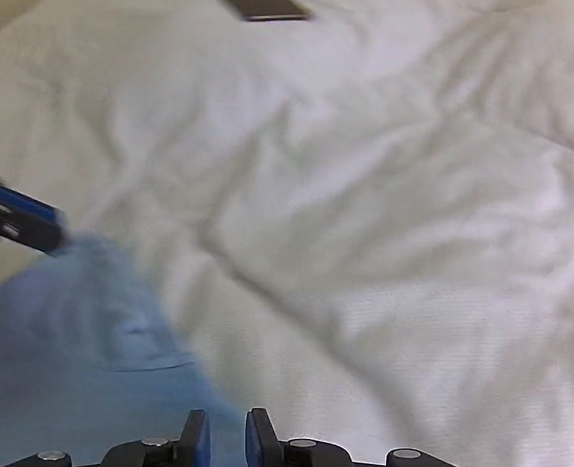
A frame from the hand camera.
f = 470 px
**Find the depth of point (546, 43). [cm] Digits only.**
42.3

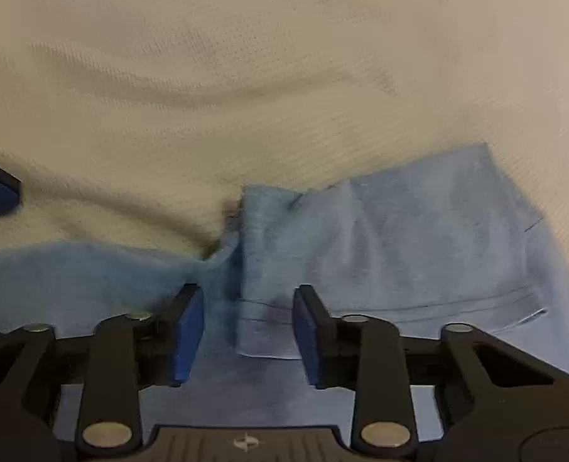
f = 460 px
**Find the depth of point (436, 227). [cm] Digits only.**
22.6

